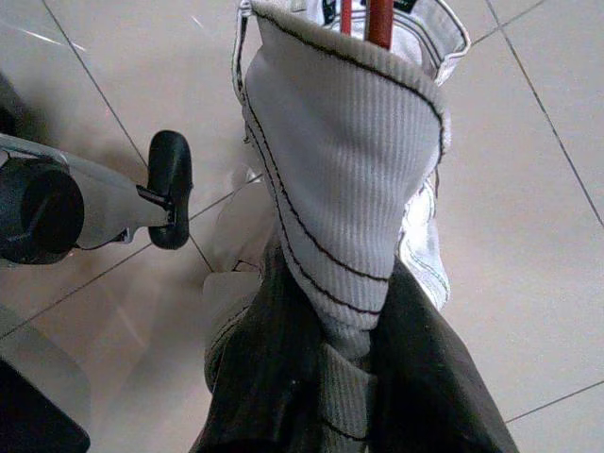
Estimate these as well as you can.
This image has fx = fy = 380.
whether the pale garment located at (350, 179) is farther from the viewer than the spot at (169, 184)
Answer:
no
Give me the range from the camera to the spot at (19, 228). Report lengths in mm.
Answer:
285
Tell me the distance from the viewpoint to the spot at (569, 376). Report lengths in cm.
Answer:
65.0
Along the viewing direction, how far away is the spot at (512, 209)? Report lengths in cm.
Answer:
60.8
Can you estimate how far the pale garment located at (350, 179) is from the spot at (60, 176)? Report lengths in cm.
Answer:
35.1
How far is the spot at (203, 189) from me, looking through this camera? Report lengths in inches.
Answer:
25.0
